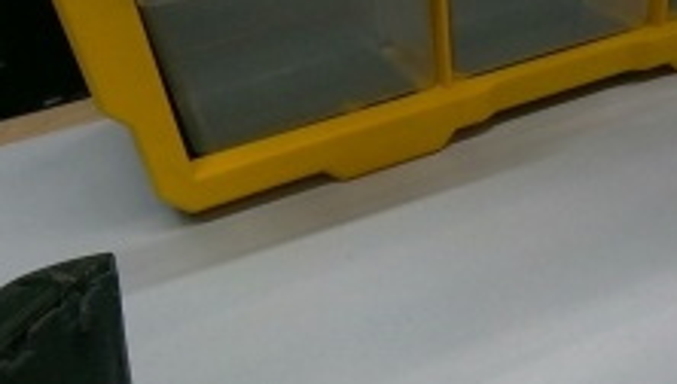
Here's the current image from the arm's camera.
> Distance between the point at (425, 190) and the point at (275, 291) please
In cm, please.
8.1 centimeters.
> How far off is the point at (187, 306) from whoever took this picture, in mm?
246 millimeters.
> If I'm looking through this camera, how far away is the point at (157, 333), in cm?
23.5 centimeters.
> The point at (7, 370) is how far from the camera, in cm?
6.8 centimeters.
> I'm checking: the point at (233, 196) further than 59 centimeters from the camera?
No.
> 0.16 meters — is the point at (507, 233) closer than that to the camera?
No.
